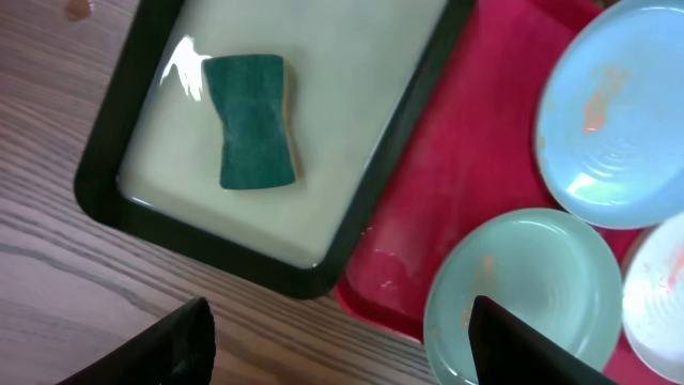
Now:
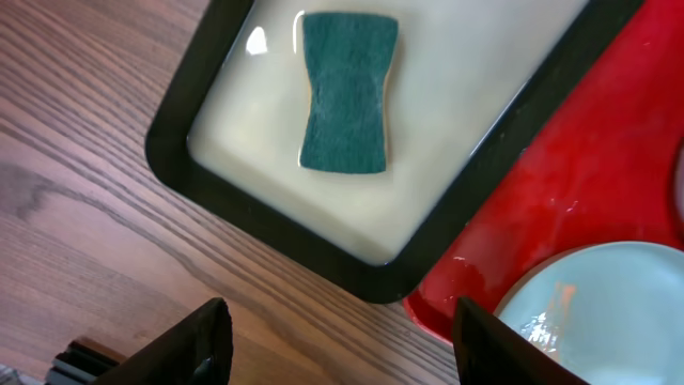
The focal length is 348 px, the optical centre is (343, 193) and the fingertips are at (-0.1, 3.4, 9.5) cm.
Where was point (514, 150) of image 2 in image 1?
[402, 148]
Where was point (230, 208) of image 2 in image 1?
[165, 235]
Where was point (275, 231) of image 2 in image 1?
[208, 250]
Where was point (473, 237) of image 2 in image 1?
[387, 230]
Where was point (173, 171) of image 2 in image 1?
[104, 209]
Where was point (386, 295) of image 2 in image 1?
[316, 292]
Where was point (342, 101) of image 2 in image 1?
[247, 128]
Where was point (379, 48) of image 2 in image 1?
[272, 81]
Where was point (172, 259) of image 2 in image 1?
[118, 296]
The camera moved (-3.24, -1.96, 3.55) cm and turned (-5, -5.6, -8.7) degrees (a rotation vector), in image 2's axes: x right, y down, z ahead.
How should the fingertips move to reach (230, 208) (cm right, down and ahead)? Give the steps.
Same point in image 1: (165, 235)
Lens distortion: small
Corrected for the turn = (165, 235) rotated by (5, 5.6, 8.7) degrees = (205, 180)
Disparity in y = 180 − 208 = -28 px
Pixels from centre = 180 − 193 = -13 px
Depth = (focal length × move down − pixels from centre × move ahead) / disparity = (348 × (-1.96) − (-13) × 3.55) / (-28) = (-682.08 − (-46.15)) / (-28) = -635.93 / (-28) = 22.7 cm
Right of the camera = (x − centre x) × depth / focal length = (230 − 343) × 22.7 / 348 = -7.4 cm
Down from the camera = (y − centre y) × depth / focal length = (208 − 193) × 22.7 / 348 = 1.0 cm
Offset = (right, down, depth) − fingertips = (-7.4, 1.0, 22.7) − (-0.1, 3.4, 9.5) = (-7.3, -2.4, 13.2) cm
Between the fingers? no
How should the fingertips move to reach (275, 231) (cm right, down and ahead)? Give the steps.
Same point in image 1: (208, 250)
Lens distortion: small
Corrected for the turn = (208, 250) rotated by (5, 5.6, 8.7) degrees = (242, 200)
Disparity in x = 242 − 275 = -33 px
Pixels from centre = 242 − 343 = -101 px
Depth = (focal length × move right − pixels from centre × move ahead) / disparity = (348 × (-3.24) − (-101) × 3.55) / (-33) = (-1127.52 − (-358.55)) / (-33) = -768.97 / (-33) = 23.3 cm
Right of the camera = (x − centre x) × depth / focal length = (275 − 343) × 23.3 / 348 = -4.6 cm
Down from the camera = (y − centre y) × depth / focal length = (231 − 193) × 23.3 / 348 = 2.5 cm
Offset = (right, down, depth) − fingertips = (-4.6, 2.5, 23.3) − (-0.1, 3.4, 9.5) = (-4.5, -0.9, 13.8) cm
Between the fingers? no
